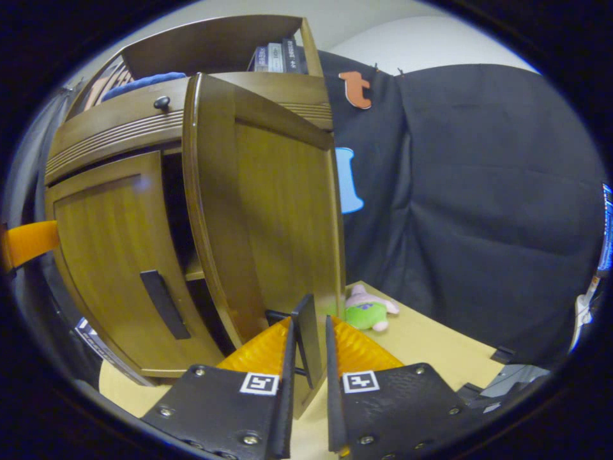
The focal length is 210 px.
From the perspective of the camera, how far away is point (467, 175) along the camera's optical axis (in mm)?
648

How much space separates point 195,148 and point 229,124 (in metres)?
0.04

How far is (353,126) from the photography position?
772 mm

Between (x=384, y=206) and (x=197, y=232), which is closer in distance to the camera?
(x=197, y=232)

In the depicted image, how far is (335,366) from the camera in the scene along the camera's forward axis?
0.248 feet

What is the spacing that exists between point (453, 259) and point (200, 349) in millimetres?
1024

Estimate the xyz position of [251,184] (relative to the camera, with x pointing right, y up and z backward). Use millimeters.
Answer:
(-46, 43, -163)

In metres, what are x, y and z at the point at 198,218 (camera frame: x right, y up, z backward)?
(-0.066, 0.008, -0.113)

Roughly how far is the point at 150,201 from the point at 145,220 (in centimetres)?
3.1

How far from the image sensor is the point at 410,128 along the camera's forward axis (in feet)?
2.79

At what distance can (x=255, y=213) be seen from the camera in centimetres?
16.8

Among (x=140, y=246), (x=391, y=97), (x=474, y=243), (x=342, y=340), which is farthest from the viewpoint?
(x=391, y=97)

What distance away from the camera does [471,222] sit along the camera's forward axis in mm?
665

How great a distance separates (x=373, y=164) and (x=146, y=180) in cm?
85.2

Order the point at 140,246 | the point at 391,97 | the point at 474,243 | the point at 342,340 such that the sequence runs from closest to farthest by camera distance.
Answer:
the point at 342,340 < the point at 140,246 < the point at 474,243 < the point at 391,97

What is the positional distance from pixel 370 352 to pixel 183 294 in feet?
0.93

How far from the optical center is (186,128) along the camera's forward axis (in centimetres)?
10.0

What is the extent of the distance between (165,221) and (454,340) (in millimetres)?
737

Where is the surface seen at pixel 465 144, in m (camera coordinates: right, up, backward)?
(0.696, 0.437, -0.617)

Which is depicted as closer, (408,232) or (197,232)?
(197,232)

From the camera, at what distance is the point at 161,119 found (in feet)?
0.64

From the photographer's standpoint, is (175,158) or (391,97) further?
(391,97)

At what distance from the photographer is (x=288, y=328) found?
0.12 meters
